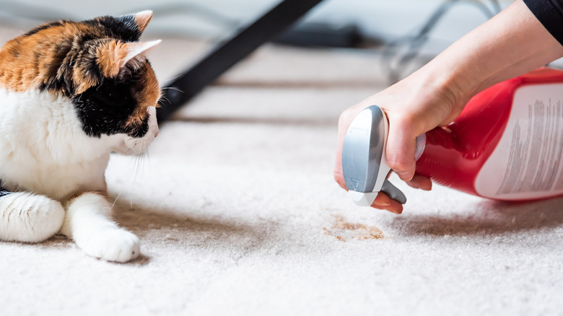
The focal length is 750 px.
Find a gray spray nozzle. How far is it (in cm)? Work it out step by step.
Position in the image: (368, 158)
Endpoints: (365, 109), (370, 204)
Size in pixels = sqrt((370 - 365)^2 + (204 - 109)^2) = 95 px
Actual size: about 8.5 cm
Depth = focal length * actual size / size in pixels = 750 * 8.5 / 95 = 67.1 cm
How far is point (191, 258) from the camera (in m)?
0.676
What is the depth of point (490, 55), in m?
0.687
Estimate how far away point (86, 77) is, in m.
0.659
